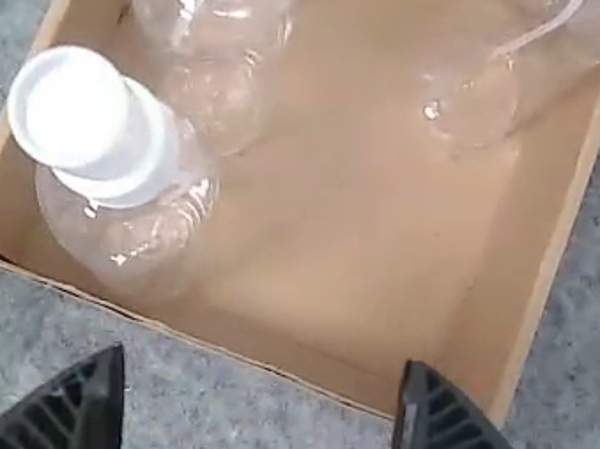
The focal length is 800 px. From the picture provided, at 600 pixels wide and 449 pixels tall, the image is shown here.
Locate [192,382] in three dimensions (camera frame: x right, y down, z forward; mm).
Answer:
(-36, 53, 265)

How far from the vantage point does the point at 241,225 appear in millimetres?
285

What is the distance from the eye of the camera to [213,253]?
0.927 feet

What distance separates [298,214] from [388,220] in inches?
1.27

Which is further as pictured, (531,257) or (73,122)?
(531,257)

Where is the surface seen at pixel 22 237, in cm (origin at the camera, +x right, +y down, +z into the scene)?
(-9.3, 0.4, 25.9)

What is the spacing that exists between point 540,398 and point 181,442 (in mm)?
125

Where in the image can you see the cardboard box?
(549, 264)

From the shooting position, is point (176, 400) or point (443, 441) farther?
point (176, 400)

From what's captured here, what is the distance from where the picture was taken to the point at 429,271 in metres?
0.291

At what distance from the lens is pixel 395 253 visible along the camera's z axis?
29.1 cm

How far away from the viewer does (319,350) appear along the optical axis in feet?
0.907

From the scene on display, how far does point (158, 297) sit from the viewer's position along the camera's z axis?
26.6 cm

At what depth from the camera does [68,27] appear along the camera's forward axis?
253mm

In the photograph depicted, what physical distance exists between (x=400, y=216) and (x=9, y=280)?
5.51 inches

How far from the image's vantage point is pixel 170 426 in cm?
26.2

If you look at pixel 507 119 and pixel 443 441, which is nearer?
pixel 443 441

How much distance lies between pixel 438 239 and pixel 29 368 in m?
0.149
